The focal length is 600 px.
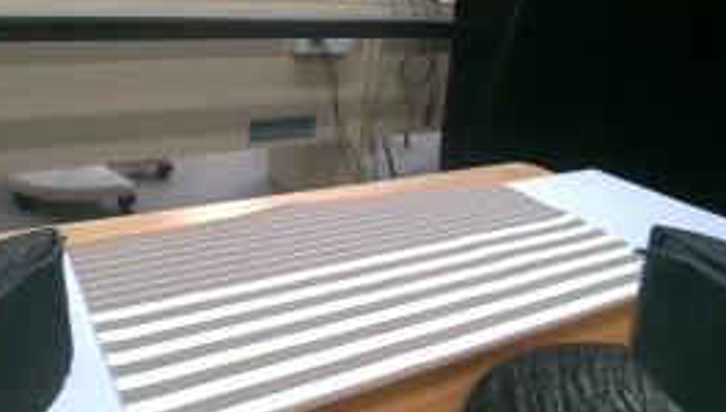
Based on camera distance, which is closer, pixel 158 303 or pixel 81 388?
pixel 81 388

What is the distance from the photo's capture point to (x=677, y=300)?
0.291 feet

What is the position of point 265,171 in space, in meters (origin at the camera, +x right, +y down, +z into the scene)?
(-0.406, -0.141, 2.412)

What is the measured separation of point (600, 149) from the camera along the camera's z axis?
1.525 meters

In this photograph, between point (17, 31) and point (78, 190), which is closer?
point (17, 31)

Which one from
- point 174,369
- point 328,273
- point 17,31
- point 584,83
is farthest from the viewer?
point 584,83

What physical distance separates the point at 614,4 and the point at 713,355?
1.577 metres

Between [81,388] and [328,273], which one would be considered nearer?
[81,388]

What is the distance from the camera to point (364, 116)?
1852 millimetres

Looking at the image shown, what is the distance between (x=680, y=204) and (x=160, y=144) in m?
1.220

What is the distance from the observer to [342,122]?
1.811 m

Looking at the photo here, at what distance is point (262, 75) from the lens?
1.604 meters

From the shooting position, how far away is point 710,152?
124.5 cm

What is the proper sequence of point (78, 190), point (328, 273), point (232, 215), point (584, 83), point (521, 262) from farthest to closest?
point (78, 190) > point (584, 83) > point (232, 215) > point (521, 262) > point (328, 273)

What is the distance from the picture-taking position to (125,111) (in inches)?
56.30

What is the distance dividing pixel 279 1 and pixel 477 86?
22.32 inches

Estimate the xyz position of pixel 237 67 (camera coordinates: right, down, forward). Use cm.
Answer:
(-33.5, -36.8, 155.3)

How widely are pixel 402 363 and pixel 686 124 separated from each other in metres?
1.161

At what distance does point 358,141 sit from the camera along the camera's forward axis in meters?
1.869

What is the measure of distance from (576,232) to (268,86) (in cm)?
120.1

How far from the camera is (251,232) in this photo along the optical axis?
49.1cm

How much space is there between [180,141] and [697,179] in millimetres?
1182

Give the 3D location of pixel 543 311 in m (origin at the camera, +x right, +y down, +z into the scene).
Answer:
(0.121, 0.073, 0.429)
